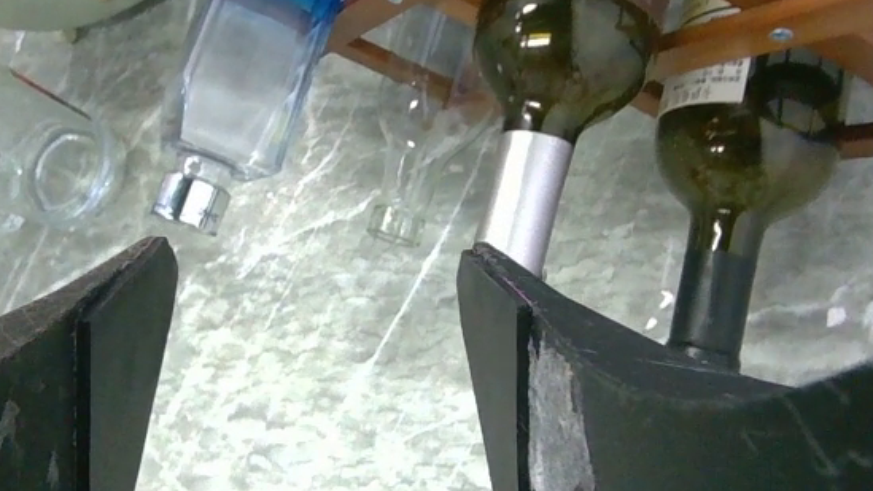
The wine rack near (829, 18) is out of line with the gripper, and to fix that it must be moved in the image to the left.
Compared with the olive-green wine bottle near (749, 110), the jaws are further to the left in the image.
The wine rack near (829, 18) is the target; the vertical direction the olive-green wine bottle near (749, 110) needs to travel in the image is up.
